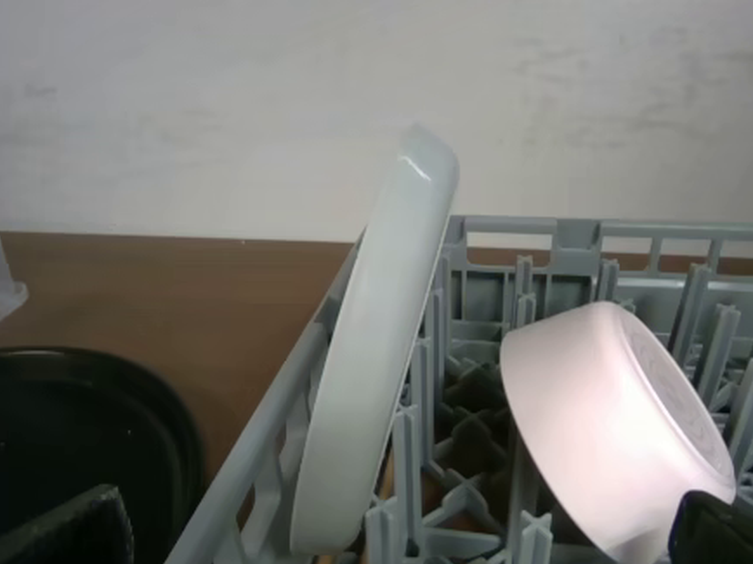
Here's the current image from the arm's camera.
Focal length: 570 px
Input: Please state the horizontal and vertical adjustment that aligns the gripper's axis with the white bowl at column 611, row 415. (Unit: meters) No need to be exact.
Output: right 0.08; down 0.05
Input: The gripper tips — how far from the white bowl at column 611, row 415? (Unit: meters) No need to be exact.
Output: 0.14
